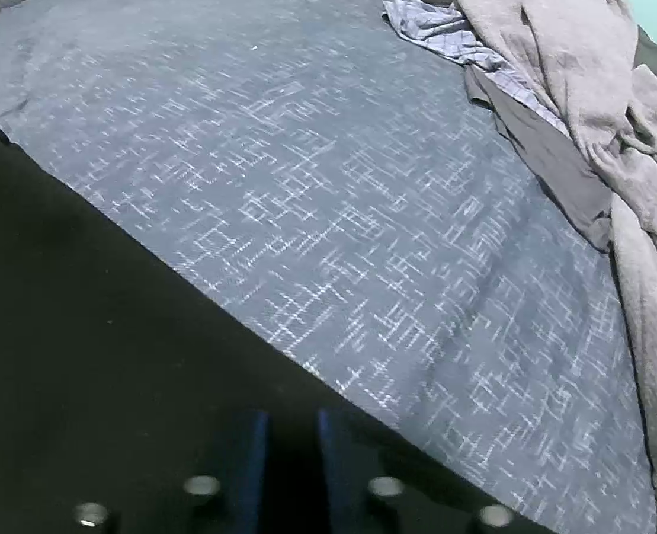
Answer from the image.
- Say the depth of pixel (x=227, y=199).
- Roughly 17.3cm.
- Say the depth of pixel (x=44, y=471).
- Roughly 8.2cm.
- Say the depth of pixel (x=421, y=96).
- Roughly 26.9cm.
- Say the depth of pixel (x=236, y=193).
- Roughly 17.6cm.
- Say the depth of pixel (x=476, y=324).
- Roughly 16.6cm.
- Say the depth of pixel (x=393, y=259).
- Roughly 17.4cm.
